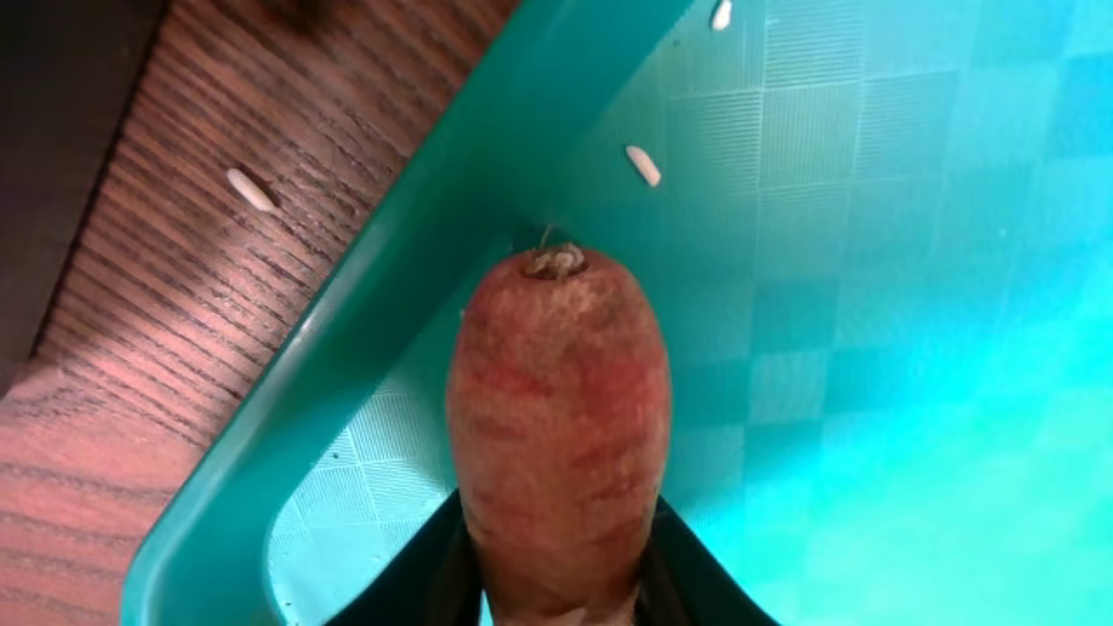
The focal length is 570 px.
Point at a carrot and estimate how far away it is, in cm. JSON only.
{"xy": [559, 379], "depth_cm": 6.1}
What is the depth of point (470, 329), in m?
0.066
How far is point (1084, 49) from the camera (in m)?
0.071
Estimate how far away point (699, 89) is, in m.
0.070
